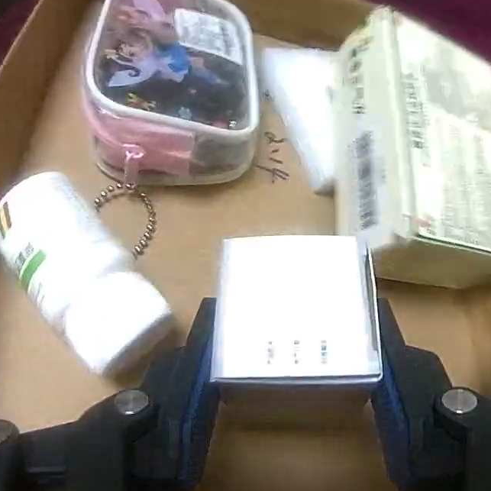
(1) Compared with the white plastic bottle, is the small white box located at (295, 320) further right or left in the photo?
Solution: right
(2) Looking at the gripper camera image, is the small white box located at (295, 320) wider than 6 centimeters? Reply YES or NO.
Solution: NO
